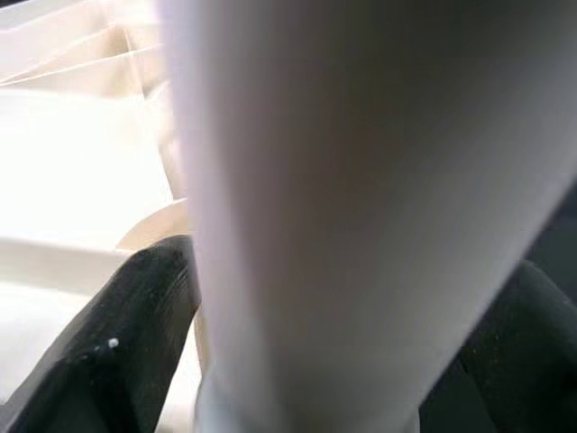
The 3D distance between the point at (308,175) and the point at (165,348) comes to 2 inches.
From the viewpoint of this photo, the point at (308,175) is 2 inches away.
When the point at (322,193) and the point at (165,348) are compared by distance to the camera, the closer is the point at (322,193).
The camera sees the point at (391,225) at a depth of 2 inches.
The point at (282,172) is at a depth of 2 inches.
